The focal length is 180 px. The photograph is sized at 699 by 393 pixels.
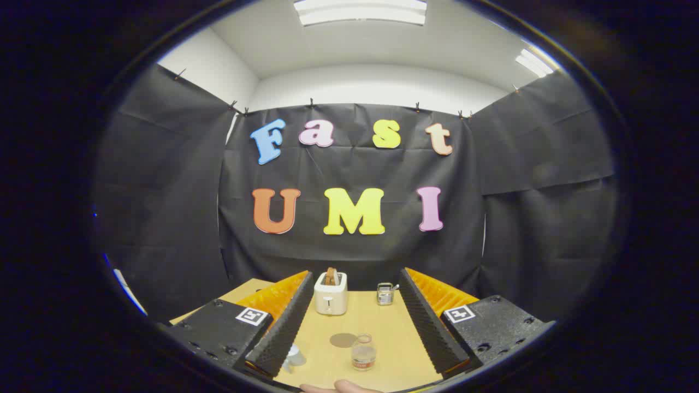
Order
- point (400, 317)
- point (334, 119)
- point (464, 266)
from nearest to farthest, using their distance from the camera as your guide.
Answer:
point (400, 317), point (464, 266), point (334, 119)

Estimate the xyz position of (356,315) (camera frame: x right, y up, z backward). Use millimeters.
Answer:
(5, -535, -608)

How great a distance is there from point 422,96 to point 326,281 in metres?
1.711

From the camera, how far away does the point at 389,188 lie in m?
1.054

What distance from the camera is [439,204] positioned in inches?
40.54

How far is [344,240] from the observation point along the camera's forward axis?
3.262ft

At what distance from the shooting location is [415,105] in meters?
1.205

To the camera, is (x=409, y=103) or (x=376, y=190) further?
(x=409, y=103)

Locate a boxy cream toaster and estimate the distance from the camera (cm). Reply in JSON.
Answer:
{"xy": [330, 296], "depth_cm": 60.4}

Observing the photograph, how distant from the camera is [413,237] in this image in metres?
0.997

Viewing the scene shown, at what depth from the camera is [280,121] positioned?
3.707ft

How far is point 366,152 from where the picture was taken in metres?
1.088

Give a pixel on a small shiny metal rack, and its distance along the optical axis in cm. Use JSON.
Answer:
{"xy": [386, 293], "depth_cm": 71.6}

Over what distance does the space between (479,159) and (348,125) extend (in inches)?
38.88

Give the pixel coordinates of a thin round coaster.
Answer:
[343, 340]

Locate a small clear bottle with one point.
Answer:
[363,353]

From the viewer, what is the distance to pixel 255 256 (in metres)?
0.972

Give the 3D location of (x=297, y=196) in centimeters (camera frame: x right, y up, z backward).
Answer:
(-34.4, 4.5, -104.1)

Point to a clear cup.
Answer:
(295,356)

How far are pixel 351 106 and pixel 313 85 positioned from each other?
0.591 metres

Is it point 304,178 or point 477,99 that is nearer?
point 304,178

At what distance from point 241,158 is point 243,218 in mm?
501
